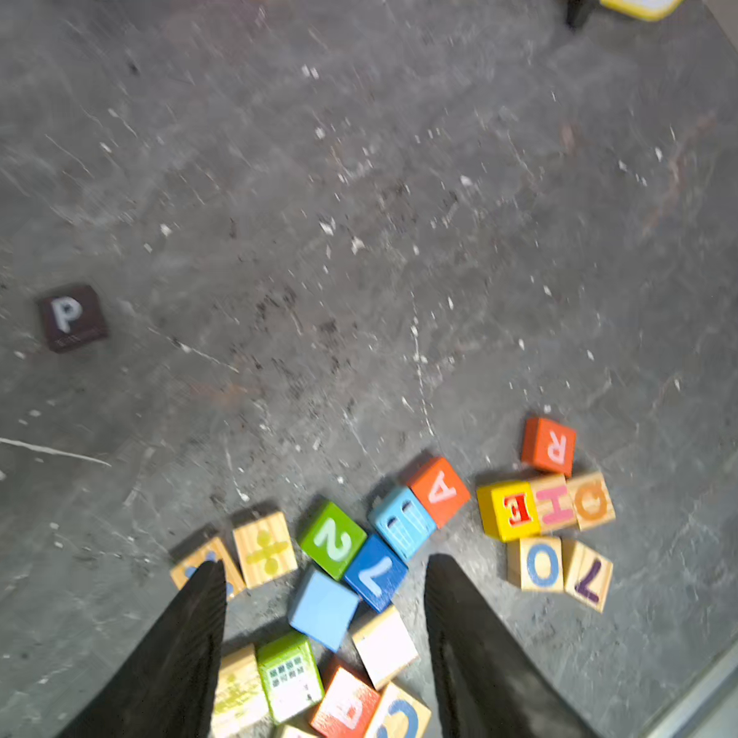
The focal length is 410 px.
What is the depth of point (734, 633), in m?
0.289
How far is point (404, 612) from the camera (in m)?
0.252
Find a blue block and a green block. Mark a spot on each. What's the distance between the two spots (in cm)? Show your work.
Blue block: pixel (325, 603), depth ≈ 23.2 cm
Green block: pixel (293, 687), depth ≈ 21.6 cm
Gap across the image ≈ 3.7 cm
Depth gap = 23.2 - 21.6 = 1.6 cm
Distance = sqrt(gap across the image^2 + depth gap^2) = sqrt(3.7^2 + 1.6^2) = 4.0 cm
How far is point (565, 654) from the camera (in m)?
0.264
